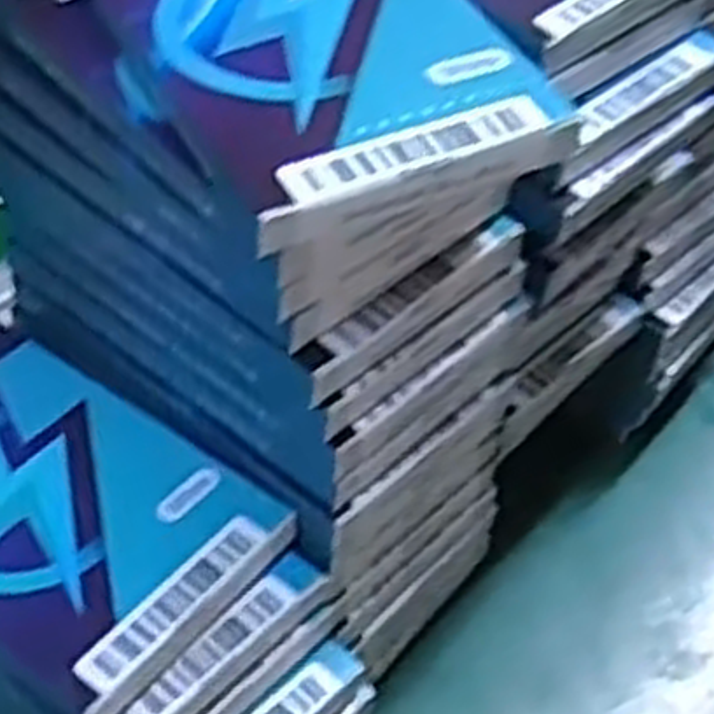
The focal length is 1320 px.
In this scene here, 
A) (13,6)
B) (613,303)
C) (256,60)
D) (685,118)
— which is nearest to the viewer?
(256,60)

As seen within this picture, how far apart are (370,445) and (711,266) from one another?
0.211m

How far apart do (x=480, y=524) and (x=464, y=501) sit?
21mm

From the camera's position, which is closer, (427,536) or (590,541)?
(427,536)

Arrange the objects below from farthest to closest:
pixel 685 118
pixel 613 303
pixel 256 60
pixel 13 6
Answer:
1. pixel 613 303
2. pixel 685 118
3. pixel 13 6
4. pixel 256 60

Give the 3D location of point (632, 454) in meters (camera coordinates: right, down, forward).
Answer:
(0.102, 0.036, 0.500)

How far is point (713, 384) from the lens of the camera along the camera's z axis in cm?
53.4

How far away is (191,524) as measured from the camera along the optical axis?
337 mm

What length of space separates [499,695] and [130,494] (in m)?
0.152

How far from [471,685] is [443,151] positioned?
0.215 metres

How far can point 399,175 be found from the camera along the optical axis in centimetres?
27.2

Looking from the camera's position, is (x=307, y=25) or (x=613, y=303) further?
(x=613, y=303)

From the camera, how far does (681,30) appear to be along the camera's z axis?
1.246 feet

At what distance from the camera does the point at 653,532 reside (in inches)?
19.00

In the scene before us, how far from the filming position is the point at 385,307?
0.317 meters

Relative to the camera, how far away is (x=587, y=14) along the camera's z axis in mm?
344

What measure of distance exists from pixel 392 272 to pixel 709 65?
128 mm

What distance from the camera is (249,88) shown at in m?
0.285

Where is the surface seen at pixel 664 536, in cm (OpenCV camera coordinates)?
(11.0, 6.4, 48.1)

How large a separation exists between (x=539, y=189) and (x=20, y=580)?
0.547 ft

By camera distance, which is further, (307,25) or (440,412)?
(440,412)

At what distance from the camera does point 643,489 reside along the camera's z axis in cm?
49.7

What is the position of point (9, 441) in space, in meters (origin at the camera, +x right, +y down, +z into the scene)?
(-0.095, 0.023, 0.353)
